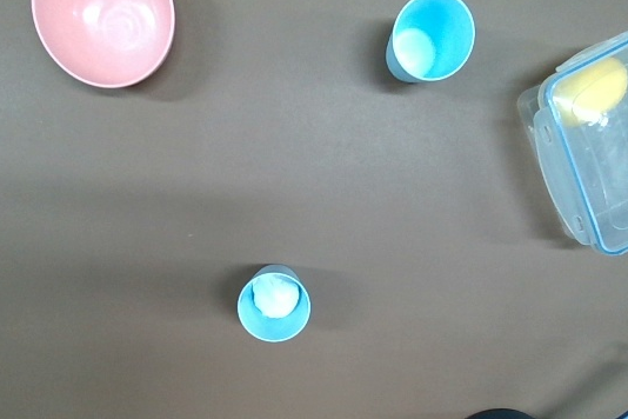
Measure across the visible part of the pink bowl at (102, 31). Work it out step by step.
Real size ≈ 12.8 cm
Edges: (39, 37), (173, 37)
Size in pixels = 173 − 39 = 134 px
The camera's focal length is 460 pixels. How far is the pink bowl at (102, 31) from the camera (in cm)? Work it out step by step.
Distance from the camera = focal length × real size ÷ size in pixels = 460 × 12.8 ÷ 134 = 43.9 cm
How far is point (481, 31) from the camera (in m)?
0.484
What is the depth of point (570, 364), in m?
0.586
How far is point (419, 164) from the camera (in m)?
0.519
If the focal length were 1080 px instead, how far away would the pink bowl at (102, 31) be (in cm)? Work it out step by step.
Distance from the camera = focal length × real size ÷ size in pixels = 1080 × 12.8 ÷ 134 = 103.2 cm
